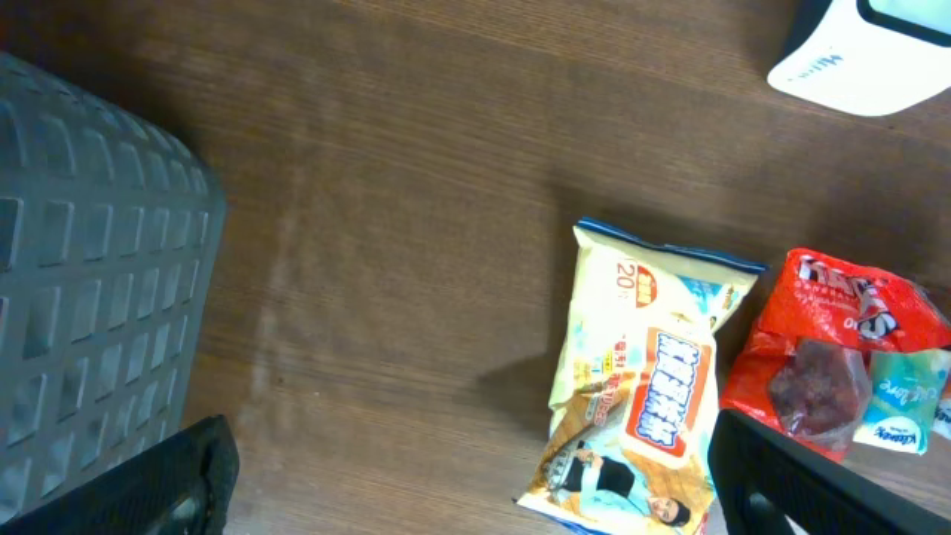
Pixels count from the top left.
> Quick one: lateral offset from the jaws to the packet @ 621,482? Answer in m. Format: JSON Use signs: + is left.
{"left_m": -0.094}
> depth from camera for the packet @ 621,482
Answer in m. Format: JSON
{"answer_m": 0.312}
